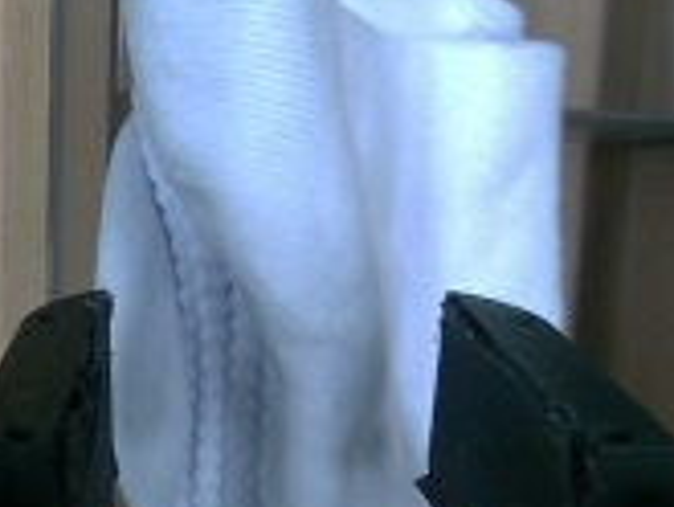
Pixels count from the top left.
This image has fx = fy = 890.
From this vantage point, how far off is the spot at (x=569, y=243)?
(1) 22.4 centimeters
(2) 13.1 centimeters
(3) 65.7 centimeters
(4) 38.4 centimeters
(1) 22.4 centimeters
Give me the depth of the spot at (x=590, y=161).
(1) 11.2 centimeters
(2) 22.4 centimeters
(2) 22.4 centimeters
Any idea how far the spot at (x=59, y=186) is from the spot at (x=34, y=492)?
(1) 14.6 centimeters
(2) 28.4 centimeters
(1) 14.6 centimeters
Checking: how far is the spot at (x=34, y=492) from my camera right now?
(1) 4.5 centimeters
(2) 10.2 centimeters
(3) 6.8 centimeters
(3) 6.8 centimeters
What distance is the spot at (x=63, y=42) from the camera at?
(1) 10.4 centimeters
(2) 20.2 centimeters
(2) 20.2 centimeters
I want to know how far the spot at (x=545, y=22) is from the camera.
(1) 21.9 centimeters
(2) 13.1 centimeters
(1) 21.9 centimeters
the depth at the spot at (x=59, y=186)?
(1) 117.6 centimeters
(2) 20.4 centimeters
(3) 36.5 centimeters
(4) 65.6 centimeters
(2) 20.4 centimeters
